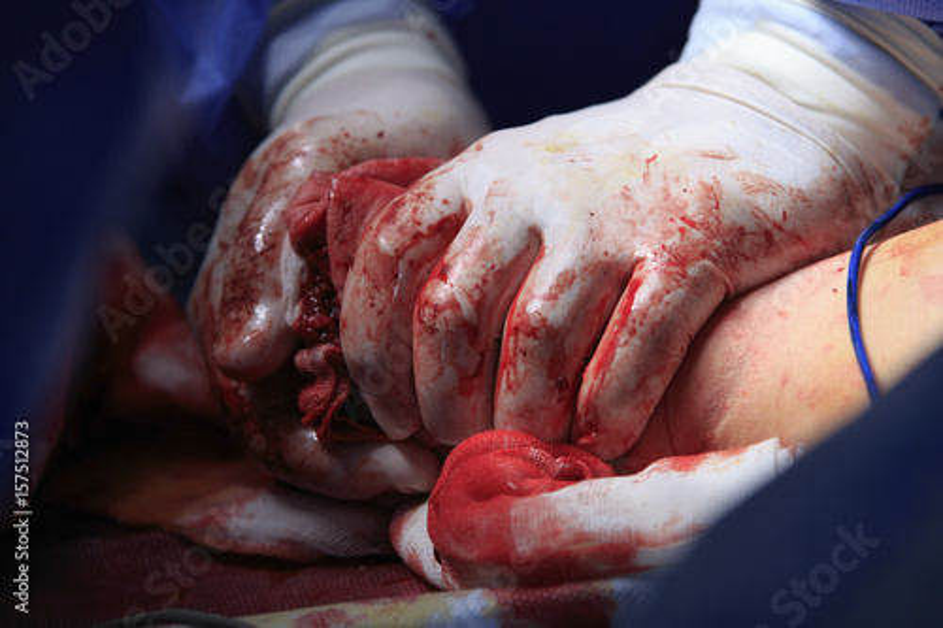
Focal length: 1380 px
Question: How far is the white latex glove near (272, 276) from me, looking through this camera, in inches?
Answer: 16.4

